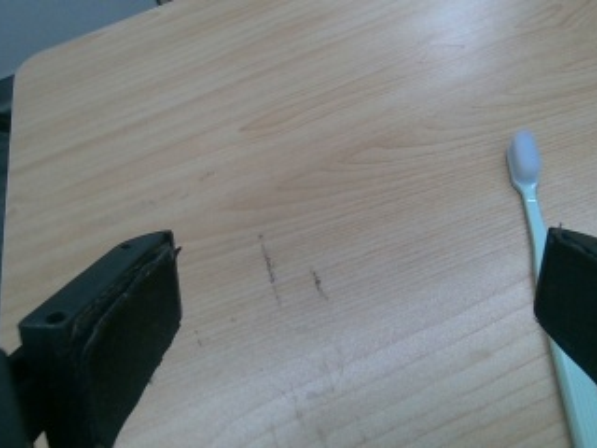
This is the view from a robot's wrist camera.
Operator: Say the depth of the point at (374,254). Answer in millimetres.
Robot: 203 mm.
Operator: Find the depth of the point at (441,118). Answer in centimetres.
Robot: 23.7 cm.
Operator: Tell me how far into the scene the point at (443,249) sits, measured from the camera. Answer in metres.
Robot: 0.197 m.
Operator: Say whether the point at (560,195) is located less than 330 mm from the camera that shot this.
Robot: Yes.
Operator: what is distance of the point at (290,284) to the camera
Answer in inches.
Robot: 8.0 in.
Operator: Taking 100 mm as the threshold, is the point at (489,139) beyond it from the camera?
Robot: Yes.
